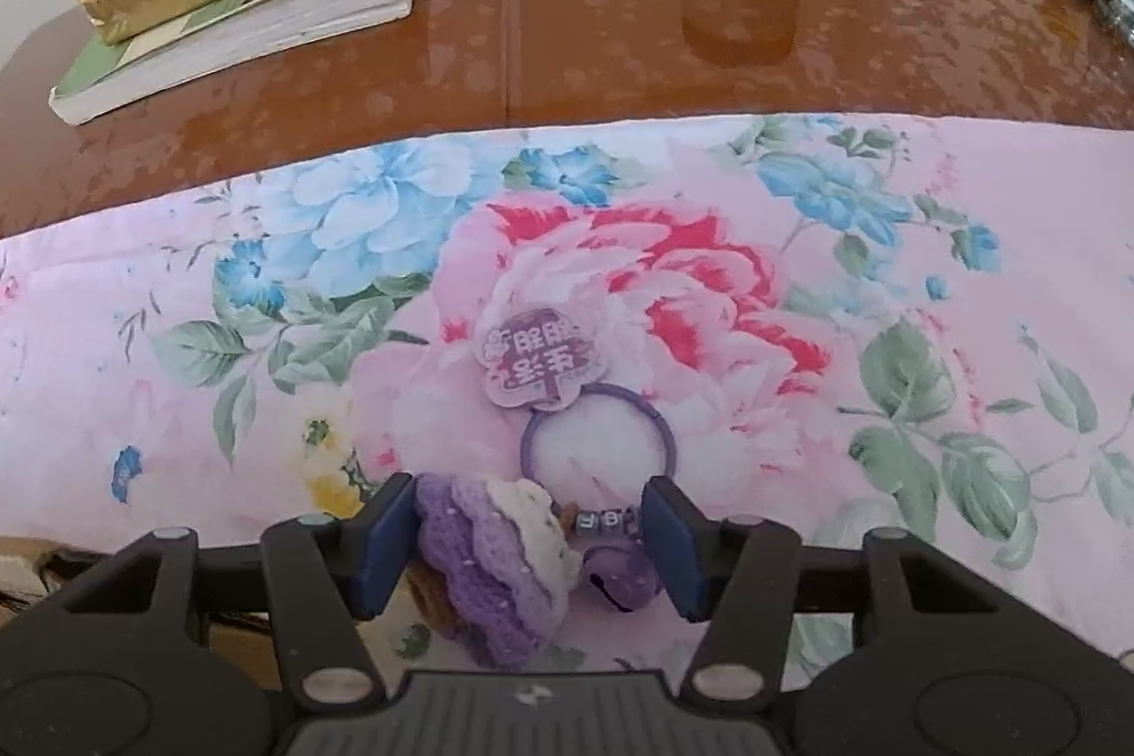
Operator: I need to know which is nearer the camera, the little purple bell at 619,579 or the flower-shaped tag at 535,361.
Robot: the little purple bell
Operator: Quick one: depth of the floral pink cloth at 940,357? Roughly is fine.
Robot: ~18 centimeters
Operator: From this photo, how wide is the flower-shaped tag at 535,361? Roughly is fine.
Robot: ~4 centimeters
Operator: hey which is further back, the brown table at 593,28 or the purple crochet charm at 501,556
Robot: the brown table
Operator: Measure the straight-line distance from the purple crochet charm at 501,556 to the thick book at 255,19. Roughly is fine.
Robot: ~30 centimeters
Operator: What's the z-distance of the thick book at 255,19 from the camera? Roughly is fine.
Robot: ~29 centimeters
